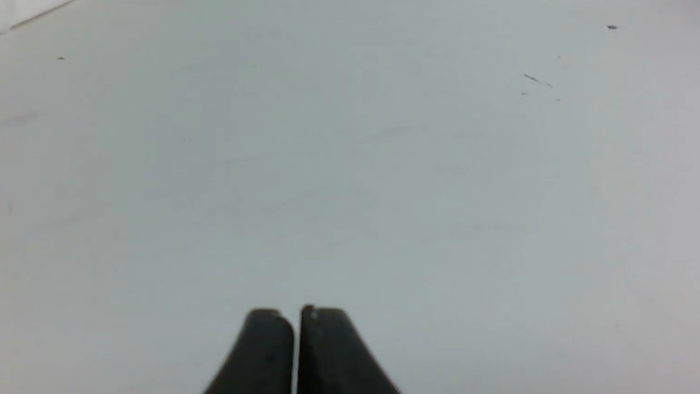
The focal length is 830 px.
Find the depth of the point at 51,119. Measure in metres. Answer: Roughly 0.361 m from the viewpoint.
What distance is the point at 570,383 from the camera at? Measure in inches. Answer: Close to 10.6 in.
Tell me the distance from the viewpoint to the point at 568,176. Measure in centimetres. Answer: About 33.8 cm from the camera.
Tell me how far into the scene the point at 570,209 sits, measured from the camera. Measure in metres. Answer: Depth: 0.324 m.
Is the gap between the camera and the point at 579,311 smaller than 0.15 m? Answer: No
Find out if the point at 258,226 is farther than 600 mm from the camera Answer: No
